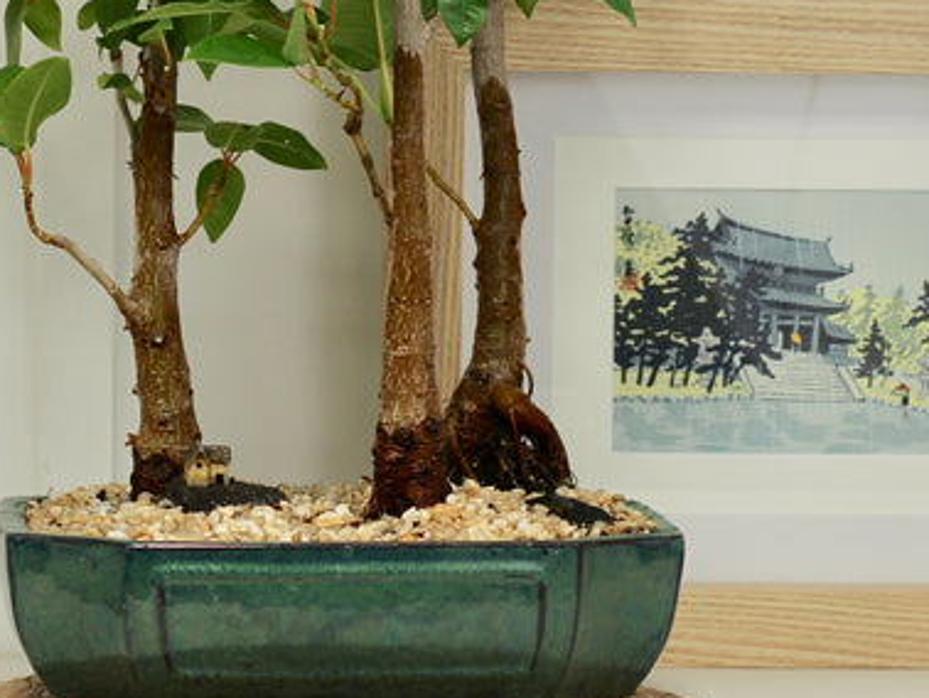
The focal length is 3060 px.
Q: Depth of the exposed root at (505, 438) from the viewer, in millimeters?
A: 1533
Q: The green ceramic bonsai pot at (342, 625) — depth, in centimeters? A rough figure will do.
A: 140
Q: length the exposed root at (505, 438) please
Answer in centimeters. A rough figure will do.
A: 7
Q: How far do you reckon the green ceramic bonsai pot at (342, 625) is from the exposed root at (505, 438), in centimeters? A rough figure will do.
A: 17
